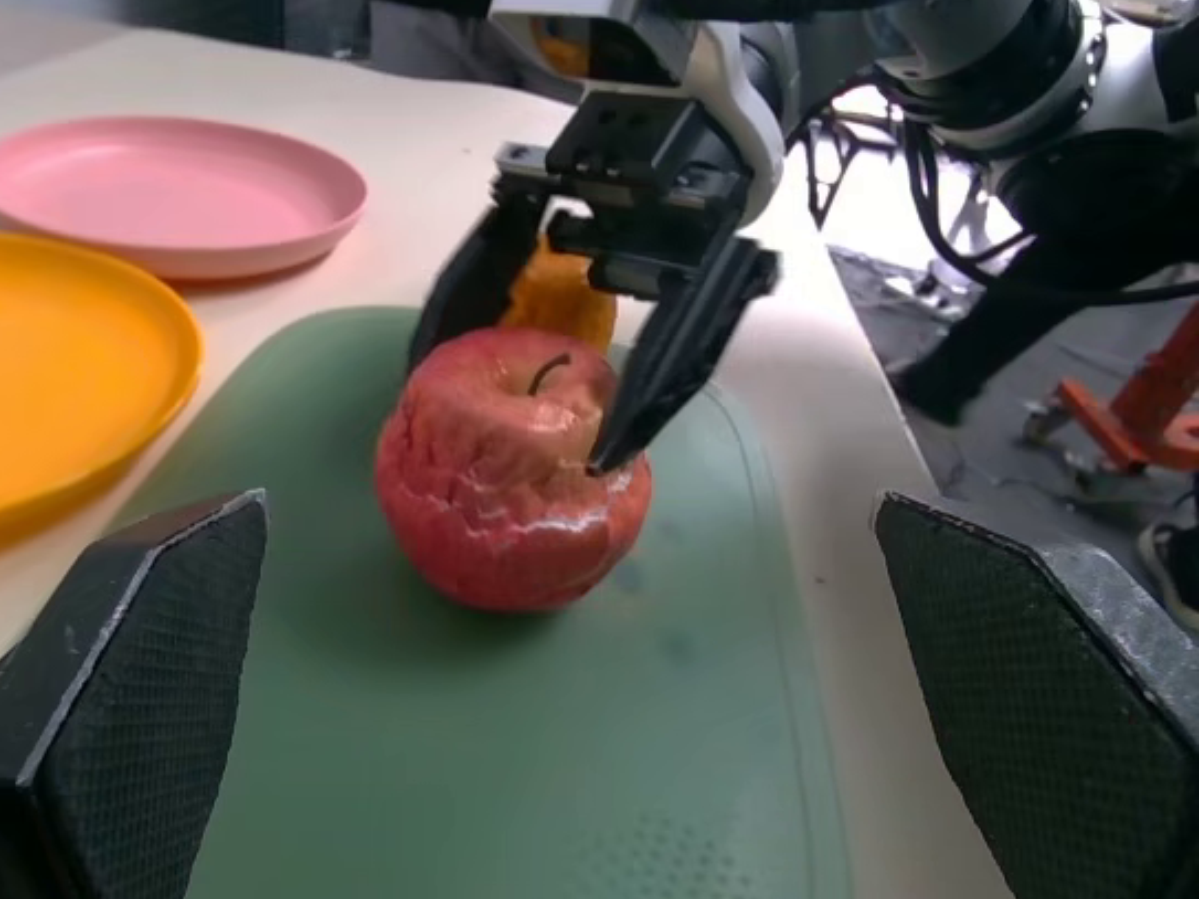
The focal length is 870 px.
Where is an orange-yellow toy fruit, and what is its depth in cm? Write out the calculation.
Location: (566, 292)
Edge pixels: (518, 279), (614, 318)
Size in pixels = √((614 - 518)² + (318 - 279)²) = 104 px
Physical size ≈ 3.9 cm
Distance = focal length × physical size / size in pixels = 870 × 3.9 / 104 = 32.6 cm
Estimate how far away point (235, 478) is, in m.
0.282
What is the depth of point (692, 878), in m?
0.191
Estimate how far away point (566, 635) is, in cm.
24.5
